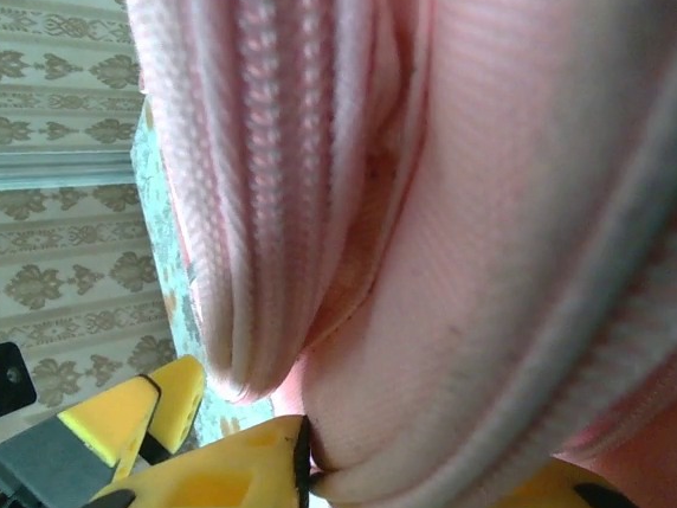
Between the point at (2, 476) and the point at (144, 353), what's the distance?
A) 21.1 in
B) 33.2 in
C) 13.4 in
A)
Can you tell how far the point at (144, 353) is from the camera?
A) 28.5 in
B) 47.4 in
A)
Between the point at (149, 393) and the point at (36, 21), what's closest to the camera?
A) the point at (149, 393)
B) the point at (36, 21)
A)
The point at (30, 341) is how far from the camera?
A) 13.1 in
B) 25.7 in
B)
